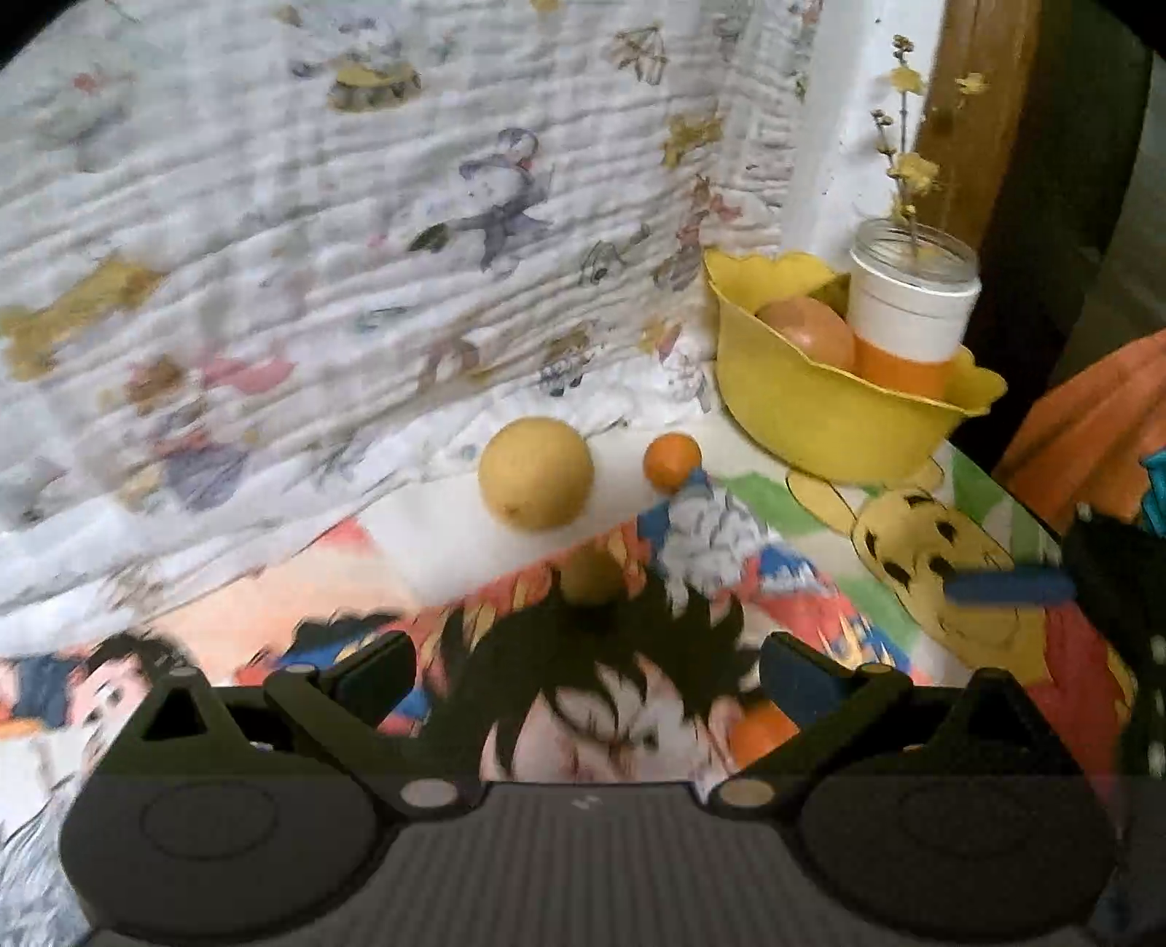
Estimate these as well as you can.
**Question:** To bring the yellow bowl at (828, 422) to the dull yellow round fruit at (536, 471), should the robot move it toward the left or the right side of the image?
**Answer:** left

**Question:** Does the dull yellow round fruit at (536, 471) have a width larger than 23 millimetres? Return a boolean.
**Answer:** True

